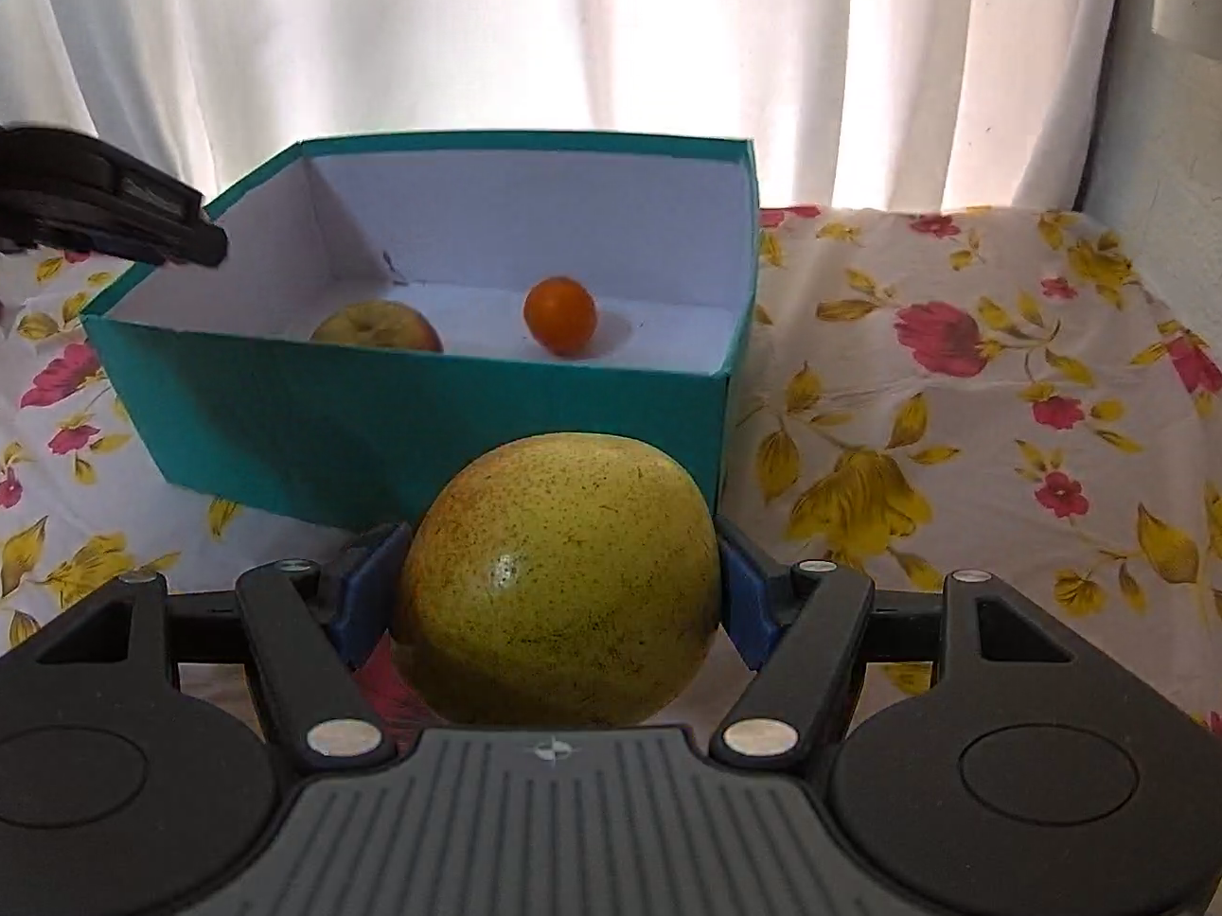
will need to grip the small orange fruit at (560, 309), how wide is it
Maybe 4.1 cm.
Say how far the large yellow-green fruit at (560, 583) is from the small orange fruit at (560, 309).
They're about 28.6 cm apart.
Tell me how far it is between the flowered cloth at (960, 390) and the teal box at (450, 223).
My estimate is 31.6 cm.
